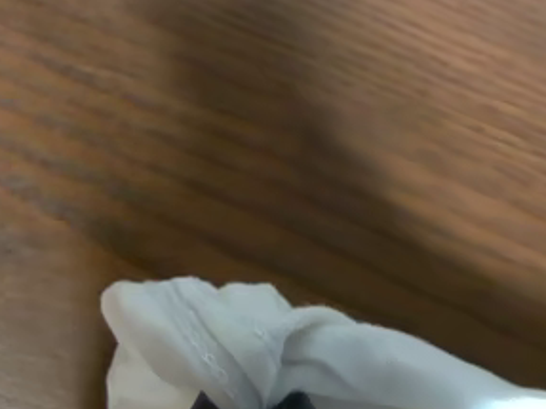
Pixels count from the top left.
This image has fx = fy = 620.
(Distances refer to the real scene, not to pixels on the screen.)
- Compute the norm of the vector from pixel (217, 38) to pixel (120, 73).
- 3.8 cm
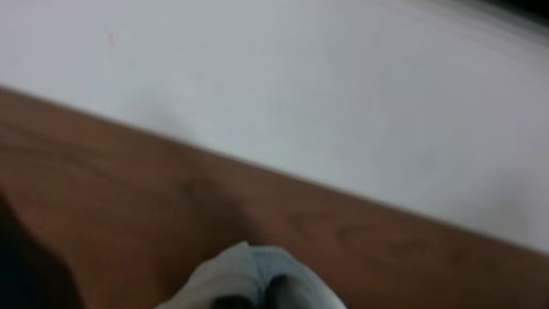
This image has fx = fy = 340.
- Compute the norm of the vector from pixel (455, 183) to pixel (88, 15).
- 68.6 cm
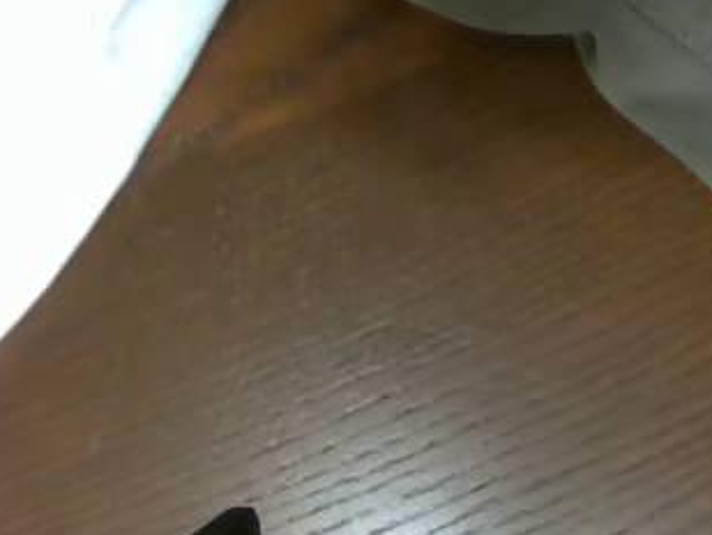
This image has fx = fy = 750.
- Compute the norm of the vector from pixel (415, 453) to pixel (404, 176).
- 7.2 cm
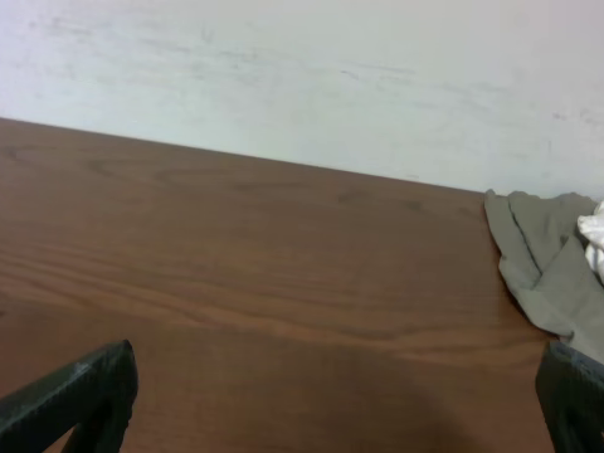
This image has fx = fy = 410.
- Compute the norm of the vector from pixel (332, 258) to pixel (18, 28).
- 53.9 cm
